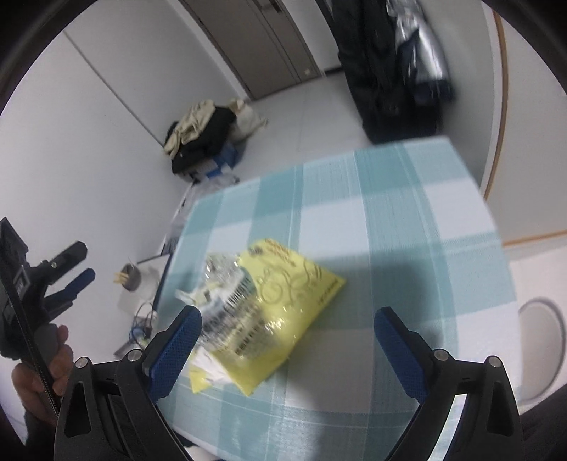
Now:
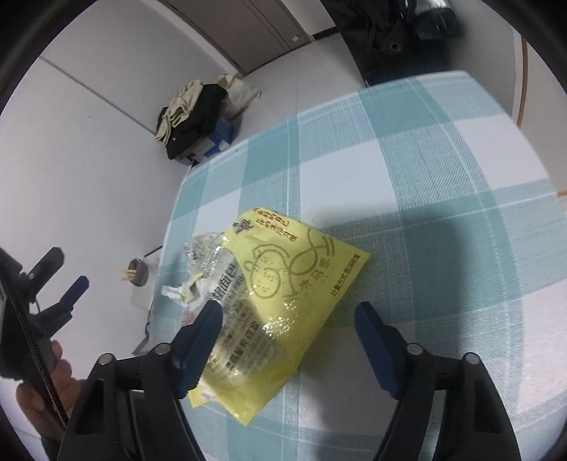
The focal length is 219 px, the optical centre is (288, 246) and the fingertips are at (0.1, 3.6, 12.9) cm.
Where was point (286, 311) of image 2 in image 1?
[284, 314]
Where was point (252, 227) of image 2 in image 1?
[264, 253]
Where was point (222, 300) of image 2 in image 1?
[236, 303]
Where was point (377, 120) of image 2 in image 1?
[365, 179]
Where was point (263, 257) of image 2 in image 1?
[271, 275]
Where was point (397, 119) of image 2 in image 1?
[380, 181]
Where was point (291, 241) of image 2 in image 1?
[292, 266]
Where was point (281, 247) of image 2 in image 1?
[285, 269]
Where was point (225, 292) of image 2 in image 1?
[239, 297]
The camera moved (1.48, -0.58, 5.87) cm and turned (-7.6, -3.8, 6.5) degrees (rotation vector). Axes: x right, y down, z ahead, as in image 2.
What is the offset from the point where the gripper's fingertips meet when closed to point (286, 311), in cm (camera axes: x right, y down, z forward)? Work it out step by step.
Match in image 1: (284, 314)
Lens distortion: small
Corrected for the turn = (284, 314) rotated by (7.6, 3.8, -6.5) degrees = (304, 283)
Parallax in y = 283 − 311 = -28 px
Pixels from centre = 283 − 246 = 37 px
Depth = (focal length × move down − pixels from centre × move ahead) / parallax = (219 × (-0.58) − 37 × 5.87) / (-28) = (-127.02 − 217.19) / (-28) = -344.21 / (-28) = 12.3 cm
Right of the camera = (x − centre x) × depth / focal length = (286 − 288) × 12.3 / 219 = -0.1 cm
Down from the camera = (y − centre y) × depth / focal length = (311 − 246) × 12.3 / 219 = 3.7 cm
From the fingertips = (right, down, depth) − fingertips = (-0.1, 3.7, 12.3) − (0.1, 3.6, 12.9) = (-0.2, 0.1, -0.6) cm
Would the fingertips close on that exact spot? yes
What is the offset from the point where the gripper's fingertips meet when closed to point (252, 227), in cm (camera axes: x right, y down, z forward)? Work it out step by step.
Match in image 1: (264, 253)
Lens distortion: small
Corrected for the turn = (264, 253) rotated by (7.6, 3.8, -6.5) degrees = (278, 226)
Parallax in x = 278 − 252 = 26 px
Pixels from centre = 278 − 288 = -10 px
Depth = (focal length × move right − pixels from centre × move ahead) / parallax = (219 × 1.48 − (-10) × 5.87) / 26 = (324.12 − (-58.7)) / 26 = 382.82 / 26 = 14.7 cm
Right of the camera = (x − centre x) × depth / focal length = (252 − 288) × 14.7 / 219 = -2.4 cm
Down from the camera = (y − centre y) × depth / focal length = (227 − 246) × 14.7 / 219 = -1.3 cm
From the fingertips = (right, down, depth) − fingertips = (-2.4, -1.3, 14.7) − (0.1, 3.6, 12.9) = (-2.5, -4.9, 1.8) cm
Would the fingertips close on that exact spot? no
